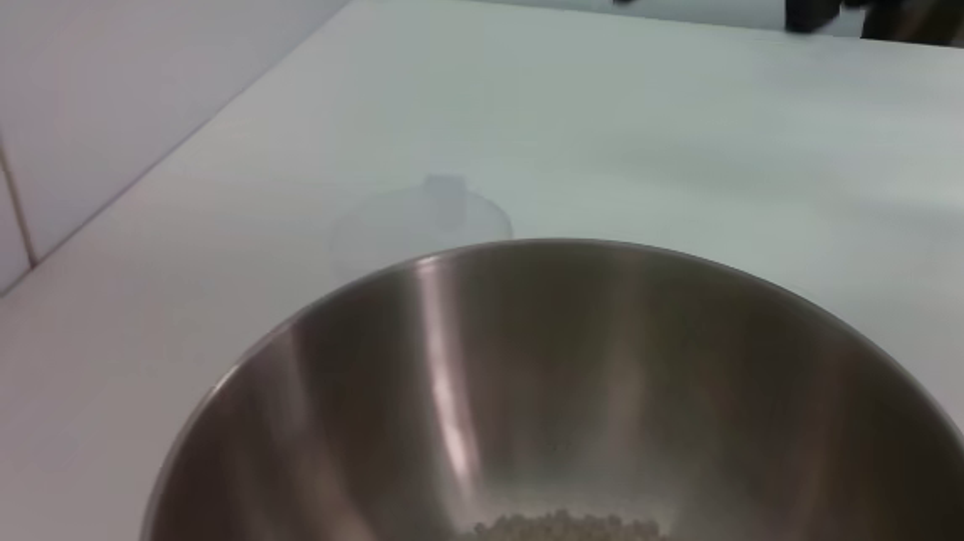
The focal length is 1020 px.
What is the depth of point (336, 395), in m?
0.339
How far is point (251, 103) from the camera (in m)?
0.671
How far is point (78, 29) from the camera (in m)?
0.518
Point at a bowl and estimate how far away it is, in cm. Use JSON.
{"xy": [420, 363], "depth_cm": 36.2}
